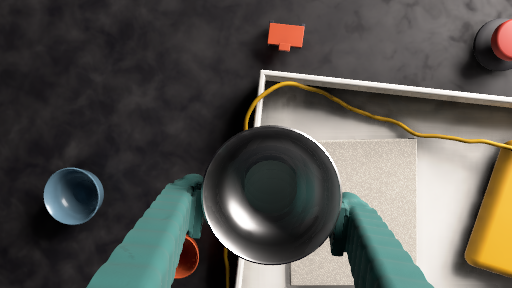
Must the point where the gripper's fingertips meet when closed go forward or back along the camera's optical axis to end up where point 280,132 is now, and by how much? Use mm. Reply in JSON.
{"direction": "back", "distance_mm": 32}

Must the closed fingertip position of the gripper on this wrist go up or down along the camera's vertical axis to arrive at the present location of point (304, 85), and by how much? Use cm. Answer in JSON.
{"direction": "up", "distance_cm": 13.9}

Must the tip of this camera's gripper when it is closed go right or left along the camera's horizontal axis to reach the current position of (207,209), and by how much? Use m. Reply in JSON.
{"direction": "left", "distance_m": 0.046}

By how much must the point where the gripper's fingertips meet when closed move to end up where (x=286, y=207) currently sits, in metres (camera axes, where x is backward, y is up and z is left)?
(-0.002, 0.003, -0.016)

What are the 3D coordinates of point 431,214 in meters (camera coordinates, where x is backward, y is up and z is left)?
(-0.522, -0.105, -0.261)

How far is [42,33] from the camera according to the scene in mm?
542

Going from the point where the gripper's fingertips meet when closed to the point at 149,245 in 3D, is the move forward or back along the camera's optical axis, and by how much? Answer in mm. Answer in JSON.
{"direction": "back", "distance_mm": 150}

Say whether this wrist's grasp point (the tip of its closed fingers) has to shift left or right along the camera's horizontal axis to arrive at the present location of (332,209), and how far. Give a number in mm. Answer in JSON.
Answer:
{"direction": "right", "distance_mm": 47}

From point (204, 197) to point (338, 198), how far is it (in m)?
0.099

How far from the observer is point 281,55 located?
1.730ft

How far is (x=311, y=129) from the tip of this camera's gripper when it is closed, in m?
0.251

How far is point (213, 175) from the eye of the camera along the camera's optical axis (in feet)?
0.889

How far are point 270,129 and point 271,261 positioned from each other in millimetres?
98

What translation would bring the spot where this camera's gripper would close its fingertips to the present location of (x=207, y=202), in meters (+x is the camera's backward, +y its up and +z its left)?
(0.033, 0.014, 0.047)

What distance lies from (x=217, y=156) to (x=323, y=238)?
0.099m

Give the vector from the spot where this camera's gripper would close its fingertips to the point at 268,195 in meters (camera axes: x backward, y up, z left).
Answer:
(-0.002, 0.014, 0.000)

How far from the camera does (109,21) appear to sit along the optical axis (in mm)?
536

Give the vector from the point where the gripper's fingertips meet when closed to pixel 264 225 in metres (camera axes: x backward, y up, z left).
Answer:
(0.002, -0.011, 0.003)

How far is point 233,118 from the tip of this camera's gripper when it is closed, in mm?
260

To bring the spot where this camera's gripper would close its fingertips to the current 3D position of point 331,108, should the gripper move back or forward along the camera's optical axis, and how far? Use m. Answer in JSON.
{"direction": "forward", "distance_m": 0.224}
